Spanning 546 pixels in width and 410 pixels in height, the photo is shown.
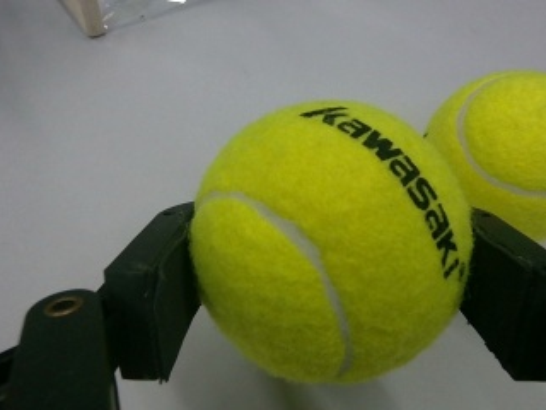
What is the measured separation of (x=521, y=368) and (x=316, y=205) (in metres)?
0.051

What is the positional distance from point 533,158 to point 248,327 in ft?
0.336

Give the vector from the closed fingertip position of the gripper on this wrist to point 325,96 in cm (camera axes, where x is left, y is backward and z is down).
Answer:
(-1.5, -9.3, -6.7)

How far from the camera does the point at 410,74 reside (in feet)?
0.715

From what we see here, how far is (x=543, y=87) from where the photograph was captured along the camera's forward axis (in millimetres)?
117

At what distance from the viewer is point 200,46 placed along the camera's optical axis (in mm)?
224

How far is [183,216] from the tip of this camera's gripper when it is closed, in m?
0.042

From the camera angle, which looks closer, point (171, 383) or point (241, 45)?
point (171, 383)

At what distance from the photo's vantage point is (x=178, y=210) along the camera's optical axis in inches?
3.68

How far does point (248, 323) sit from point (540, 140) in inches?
4.16

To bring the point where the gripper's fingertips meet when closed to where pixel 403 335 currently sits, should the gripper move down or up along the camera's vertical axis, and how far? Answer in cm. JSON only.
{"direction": "down", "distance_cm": 1.9}

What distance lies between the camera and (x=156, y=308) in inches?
2.69

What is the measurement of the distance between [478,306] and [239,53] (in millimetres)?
193

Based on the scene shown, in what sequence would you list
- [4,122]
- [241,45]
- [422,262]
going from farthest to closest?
[241,45] > [4,122] > [422,262]

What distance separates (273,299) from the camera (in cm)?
6.9

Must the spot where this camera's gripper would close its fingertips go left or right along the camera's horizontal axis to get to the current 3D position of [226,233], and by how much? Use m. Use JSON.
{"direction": "left", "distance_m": 0.023}

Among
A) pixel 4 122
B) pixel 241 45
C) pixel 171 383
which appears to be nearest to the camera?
pixel 171 383

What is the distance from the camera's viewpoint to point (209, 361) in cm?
13.3

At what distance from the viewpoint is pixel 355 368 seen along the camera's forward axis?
73 millimetres

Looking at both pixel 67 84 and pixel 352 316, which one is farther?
pixel 67 84

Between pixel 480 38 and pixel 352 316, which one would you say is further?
pixel 480 38

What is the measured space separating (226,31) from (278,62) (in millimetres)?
43

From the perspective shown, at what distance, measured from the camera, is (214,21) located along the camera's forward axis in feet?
0.781

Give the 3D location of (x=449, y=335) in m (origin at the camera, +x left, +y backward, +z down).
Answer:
(-0.068, -0.139, 0.050)

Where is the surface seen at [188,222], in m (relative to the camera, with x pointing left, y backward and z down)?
(0.020, -0.090, 0.004)

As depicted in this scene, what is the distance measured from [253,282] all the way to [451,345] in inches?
4.13

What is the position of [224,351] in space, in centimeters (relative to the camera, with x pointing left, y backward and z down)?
(1.7, -13.5, 5.3)
